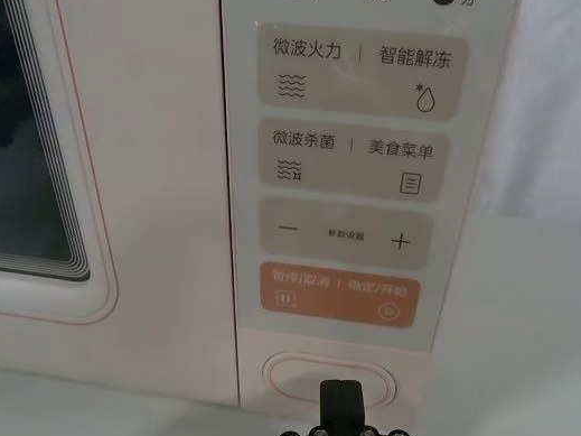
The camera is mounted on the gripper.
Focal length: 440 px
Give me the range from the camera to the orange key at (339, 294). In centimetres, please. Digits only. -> 16.5
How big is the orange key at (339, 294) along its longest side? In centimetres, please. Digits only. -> 5.9
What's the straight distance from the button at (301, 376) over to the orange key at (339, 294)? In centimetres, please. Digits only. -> 4.8
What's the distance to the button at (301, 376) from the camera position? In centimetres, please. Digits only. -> 19.0
